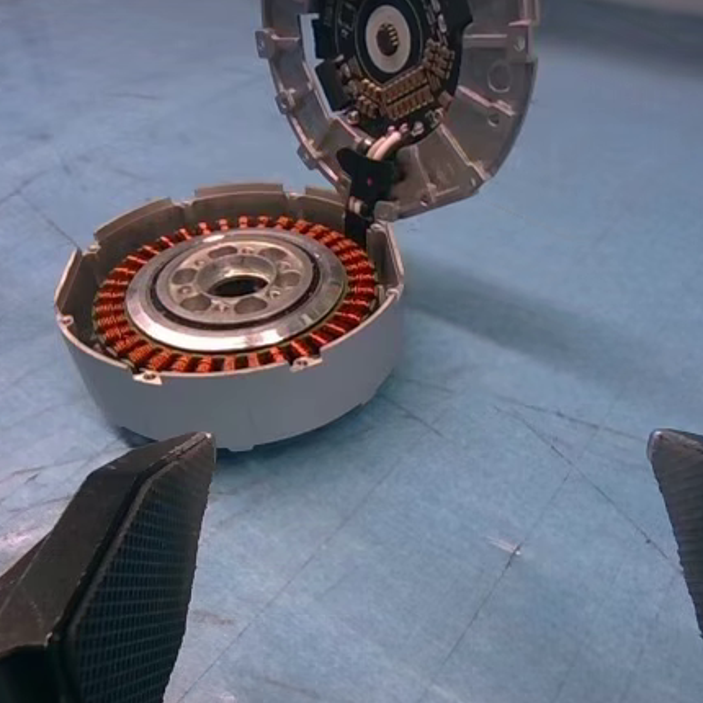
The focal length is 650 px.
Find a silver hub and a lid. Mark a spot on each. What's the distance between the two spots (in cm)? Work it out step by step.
Silver hub: pixel (246, 290), depth ≈ 19.7 cm
Lid: pixel (406, 84), depth ≈ 17.8 cm
Offset in the image plane ≈ 7.3 cm
Depth offset = 19.7 - 17.8 = 1.9 cm
Total distance = √(offset in the image plane² + depth offset²) = √(7.3² + 1.9²) = 7.5 cm
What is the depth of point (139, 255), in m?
0.201
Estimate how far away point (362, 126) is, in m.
0.197
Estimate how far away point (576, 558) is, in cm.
15.4
